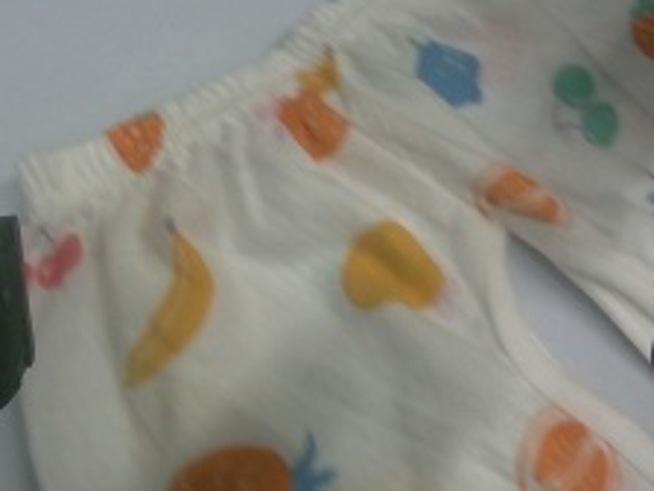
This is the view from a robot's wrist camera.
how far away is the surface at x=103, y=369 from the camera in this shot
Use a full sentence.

As far as I can tell, the surface at x=103, y=369 is 16.6 centimeters from the camera.

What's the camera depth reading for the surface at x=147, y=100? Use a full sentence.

The distance from the camera to the surface at x=147, y=100 comes out to 20.5 centimeters.

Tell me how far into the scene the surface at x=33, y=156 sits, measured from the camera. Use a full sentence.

The distance from the camera to the surface at x=33, y=156 comes out to 18.8 centimeters.

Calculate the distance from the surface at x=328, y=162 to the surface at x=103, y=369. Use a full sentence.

The estimated distance from the surface at x=103, y=369 to the surface at x=328, y=162 is 9.3 centimeters.

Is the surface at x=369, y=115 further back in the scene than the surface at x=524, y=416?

yes

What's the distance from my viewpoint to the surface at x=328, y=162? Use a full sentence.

From the viewpoint of this photo, the surface at x=328, y=162 is 20.5 centimeters away.

